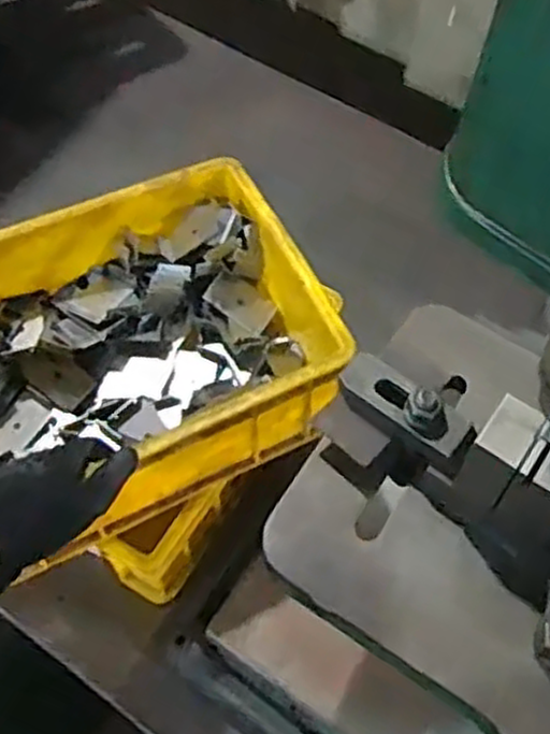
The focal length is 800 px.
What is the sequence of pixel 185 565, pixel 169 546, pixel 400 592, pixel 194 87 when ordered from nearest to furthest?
pixel 400 592
pixel 169 546
pixel 185 565
pixel 194 87

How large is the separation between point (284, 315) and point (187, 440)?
7.27 inches

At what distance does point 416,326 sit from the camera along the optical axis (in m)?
0.63

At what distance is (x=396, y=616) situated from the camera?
521 millimetres

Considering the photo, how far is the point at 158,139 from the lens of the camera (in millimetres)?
1166

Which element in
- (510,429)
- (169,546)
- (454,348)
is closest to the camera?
(510,429)

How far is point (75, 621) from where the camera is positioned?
0.78 m

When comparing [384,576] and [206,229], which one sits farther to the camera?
[206,229]

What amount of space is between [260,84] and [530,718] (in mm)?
989

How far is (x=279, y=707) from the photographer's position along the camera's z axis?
2.318 ft

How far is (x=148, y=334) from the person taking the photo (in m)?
0.77

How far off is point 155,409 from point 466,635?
0.34 m

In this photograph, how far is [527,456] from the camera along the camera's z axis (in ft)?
1.52

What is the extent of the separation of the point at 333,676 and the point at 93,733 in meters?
0.79

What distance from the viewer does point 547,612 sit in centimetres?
52.0

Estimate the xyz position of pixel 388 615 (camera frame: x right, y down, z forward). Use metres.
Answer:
(0.073, 0.154, 0.522)

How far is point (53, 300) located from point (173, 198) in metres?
0.15

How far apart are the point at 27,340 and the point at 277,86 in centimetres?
68.8

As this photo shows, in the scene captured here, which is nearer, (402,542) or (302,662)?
(402,542)

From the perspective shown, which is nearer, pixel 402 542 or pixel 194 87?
pixel 402 542

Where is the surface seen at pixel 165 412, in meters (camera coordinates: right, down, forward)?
(-0.096, 0.038, 0.738)

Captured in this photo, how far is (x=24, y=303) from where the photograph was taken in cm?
74.7

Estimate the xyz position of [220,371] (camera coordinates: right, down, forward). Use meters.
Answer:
(-0.050, 0.002, 0.766)
